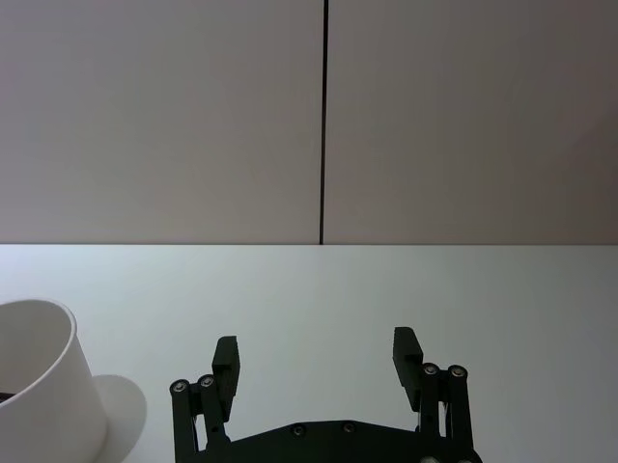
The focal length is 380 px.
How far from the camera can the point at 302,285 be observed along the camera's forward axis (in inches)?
16.89

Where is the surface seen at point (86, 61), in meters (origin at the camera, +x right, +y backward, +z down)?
(-0.211, -0.359, -0.163)

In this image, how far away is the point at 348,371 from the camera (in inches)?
13.67

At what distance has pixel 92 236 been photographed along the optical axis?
487mm

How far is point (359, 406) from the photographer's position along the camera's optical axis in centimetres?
32.3

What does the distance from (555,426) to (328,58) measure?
14.80 inches

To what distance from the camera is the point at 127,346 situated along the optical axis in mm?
363

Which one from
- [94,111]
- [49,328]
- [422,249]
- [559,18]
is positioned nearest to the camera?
[49,328]

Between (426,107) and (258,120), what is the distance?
16.9cm

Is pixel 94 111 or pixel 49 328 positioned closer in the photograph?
pixel 49 328

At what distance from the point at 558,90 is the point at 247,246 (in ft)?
1.213

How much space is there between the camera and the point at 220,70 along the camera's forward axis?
1.188ft

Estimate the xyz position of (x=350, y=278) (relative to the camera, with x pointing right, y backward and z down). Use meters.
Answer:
(0.048, -0.436, 0.053)

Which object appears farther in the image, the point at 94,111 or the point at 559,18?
the point at 94,111

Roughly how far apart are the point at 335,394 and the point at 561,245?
1.144 feet

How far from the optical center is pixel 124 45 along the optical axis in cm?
35.0

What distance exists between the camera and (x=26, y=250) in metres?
0.470

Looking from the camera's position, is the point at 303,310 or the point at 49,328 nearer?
the point at 49,328

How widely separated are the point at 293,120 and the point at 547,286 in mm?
337

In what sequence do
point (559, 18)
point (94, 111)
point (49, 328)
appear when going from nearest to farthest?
point (49, 328) < point (559, 18) < point (94, 111)

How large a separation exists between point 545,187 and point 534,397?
0.224m

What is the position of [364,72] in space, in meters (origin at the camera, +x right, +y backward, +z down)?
(0.054, -0.359, -0.151)

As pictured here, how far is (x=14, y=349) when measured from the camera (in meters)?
0.266
